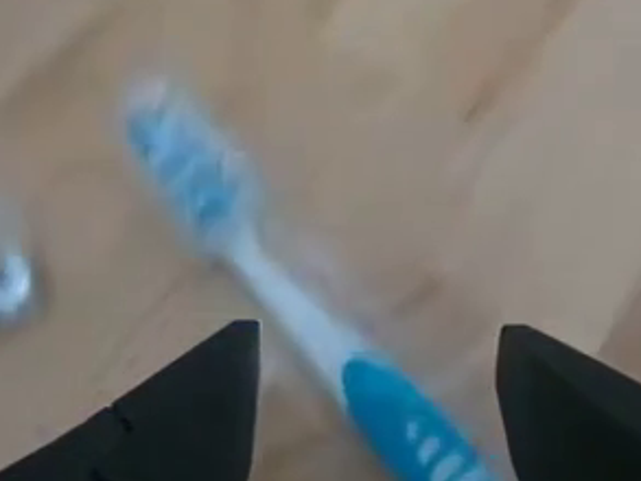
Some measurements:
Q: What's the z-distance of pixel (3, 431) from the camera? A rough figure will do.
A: The camera is 14 centimetres from pixel (3, 431).
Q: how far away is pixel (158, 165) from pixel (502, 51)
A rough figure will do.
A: Just about 8 centimetres.
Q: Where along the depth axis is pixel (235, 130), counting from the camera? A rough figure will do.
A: Maybe 16 centimetres.
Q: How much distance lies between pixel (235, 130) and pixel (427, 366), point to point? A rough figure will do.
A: That's roughly 7 centimetres.
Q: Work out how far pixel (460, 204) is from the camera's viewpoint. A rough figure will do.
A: Roughly 15 centimetres from the viewpoint.
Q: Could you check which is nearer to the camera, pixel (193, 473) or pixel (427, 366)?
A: Pixel (193, 473) is in front.
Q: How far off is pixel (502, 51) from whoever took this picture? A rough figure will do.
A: Somewhere near 16 centimetres.
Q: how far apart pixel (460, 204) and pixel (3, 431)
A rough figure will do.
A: Close to 10 centimetres.
